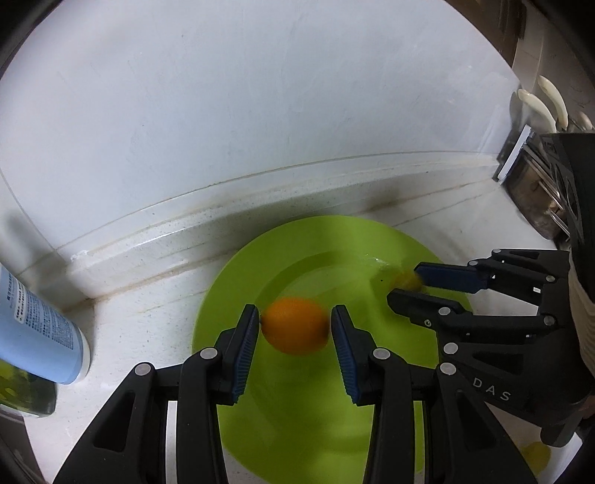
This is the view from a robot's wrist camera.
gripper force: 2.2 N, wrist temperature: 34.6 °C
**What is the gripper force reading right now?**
2.2 N

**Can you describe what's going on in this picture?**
Black robot grippers reach over a green plate holding a round orange item, on a pale countertop with a blue bottle at the left and metal cookware at the right.

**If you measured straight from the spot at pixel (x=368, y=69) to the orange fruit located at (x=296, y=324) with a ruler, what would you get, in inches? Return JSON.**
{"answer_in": 7.0}

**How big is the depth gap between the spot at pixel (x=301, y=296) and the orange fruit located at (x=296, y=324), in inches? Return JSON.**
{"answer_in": 2.6}

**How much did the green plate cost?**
Can't tell from the photo.

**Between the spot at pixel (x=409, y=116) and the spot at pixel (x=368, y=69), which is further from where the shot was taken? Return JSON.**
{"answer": "spot at pixel (x=409, y=116)"}

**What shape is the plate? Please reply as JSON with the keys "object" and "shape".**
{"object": "plate", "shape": "round"}

